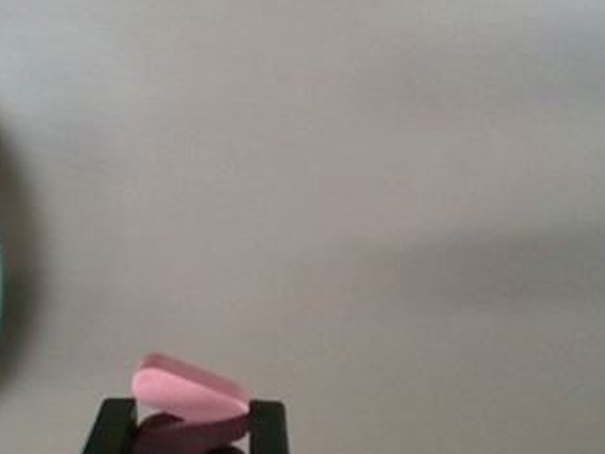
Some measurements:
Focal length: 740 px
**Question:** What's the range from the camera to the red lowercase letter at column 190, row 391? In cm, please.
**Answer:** roughly 14 centimetres

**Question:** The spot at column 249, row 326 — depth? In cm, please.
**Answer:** roughly 31 centimetres

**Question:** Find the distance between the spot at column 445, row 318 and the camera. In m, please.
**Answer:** roughly 0.31 metres

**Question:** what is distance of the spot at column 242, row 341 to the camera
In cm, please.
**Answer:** roughly 32 centimetres

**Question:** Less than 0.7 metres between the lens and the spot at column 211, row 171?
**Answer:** yes

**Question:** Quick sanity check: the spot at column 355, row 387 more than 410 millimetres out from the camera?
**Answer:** no

